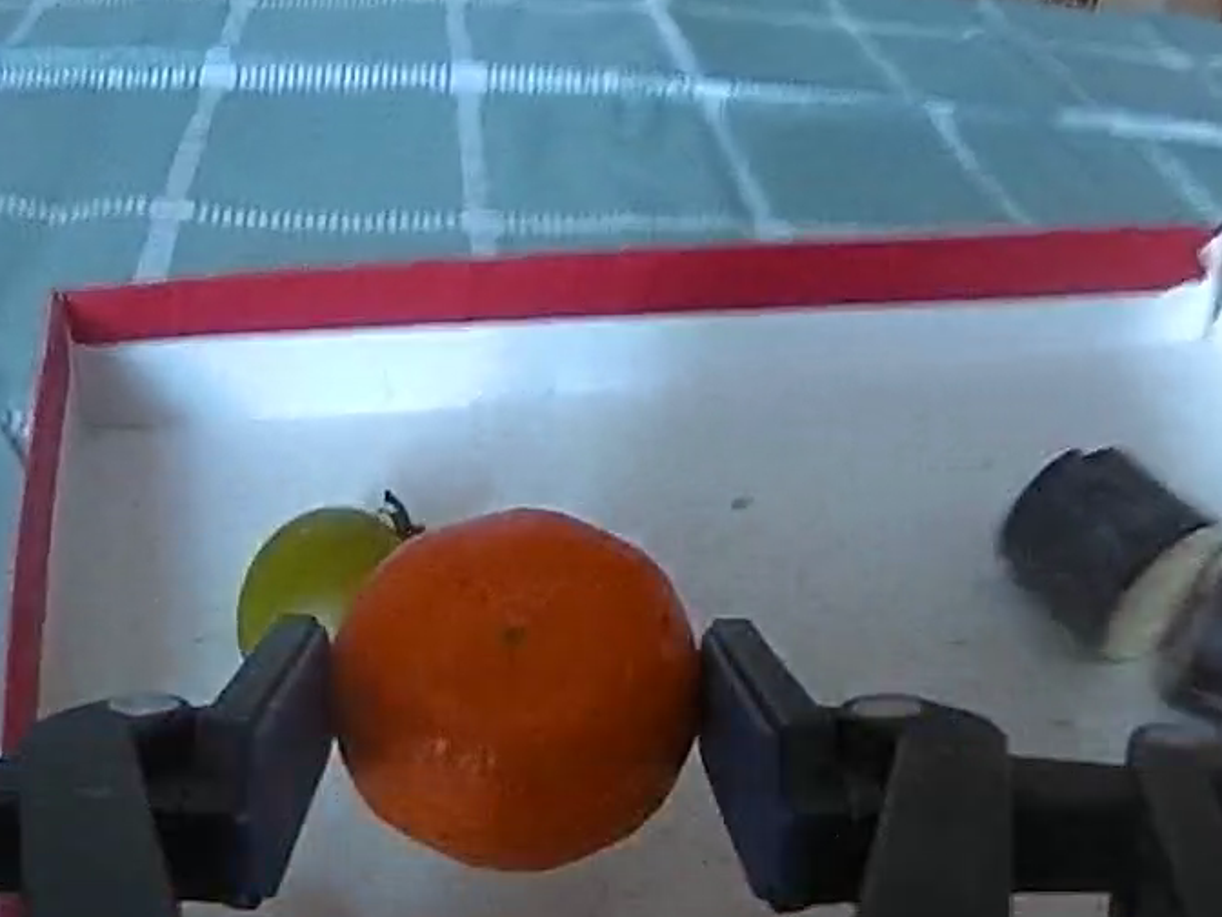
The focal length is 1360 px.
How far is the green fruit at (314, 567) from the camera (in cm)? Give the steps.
Actual span ≈ 3.1 cm
Edge pixels: (241, 651), (365, 510)
Span in the image = √((365 - 241)² + (651 - 510)²) = 188 px
Distance = focal length × actual span / span in the image = 1360 × 3.1 / 188 = 22.4 cm
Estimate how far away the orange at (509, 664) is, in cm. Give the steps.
Actual span ≈ 3.8 cm
Edge pixels: (472, 518), (561, 864)
Span in the image = √((561 - 472)² + (864 - 518)²) = 357 px
Distance = focal length × actual span / span in the image = 1360 × 3.8 / 357 = 14.5 cm
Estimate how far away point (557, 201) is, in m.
0.411
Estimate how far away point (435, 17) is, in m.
0.547
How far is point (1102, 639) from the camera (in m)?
0.235
